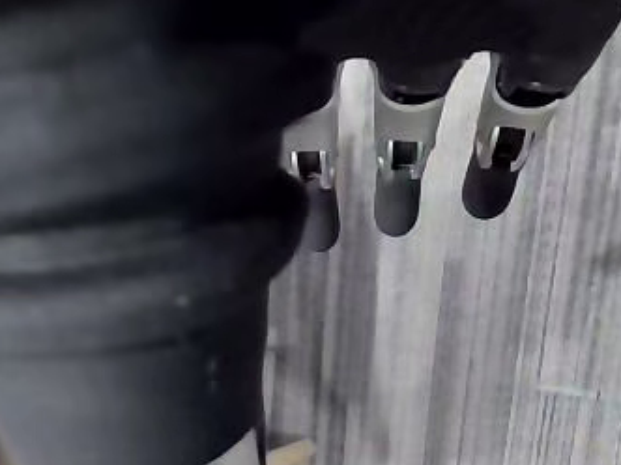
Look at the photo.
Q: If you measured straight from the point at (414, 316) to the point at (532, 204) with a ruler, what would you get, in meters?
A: 0.180 meters.
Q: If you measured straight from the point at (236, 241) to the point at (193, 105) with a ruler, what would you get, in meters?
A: 0.012 meters.
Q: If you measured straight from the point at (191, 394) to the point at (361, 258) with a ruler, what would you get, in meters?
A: 0.626 meters.
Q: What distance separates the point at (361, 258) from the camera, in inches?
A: 26.6 inches.
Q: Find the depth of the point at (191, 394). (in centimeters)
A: 5.5 centimeters.
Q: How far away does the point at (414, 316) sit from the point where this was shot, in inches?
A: 25.2 inches.
